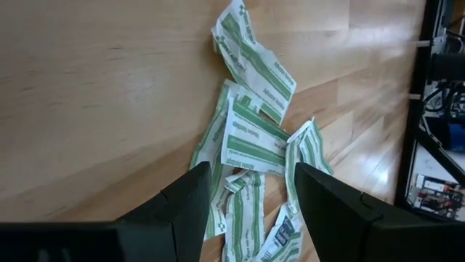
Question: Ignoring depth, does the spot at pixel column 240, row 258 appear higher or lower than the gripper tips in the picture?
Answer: Lower

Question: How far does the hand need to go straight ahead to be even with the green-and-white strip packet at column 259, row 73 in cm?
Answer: 5.1 cm

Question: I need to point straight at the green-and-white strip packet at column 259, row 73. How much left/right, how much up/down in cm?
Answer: Right: 0.5 cm / up: 4.0 cm

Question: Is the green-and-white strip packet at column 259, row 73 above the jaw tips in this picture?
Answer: Yes

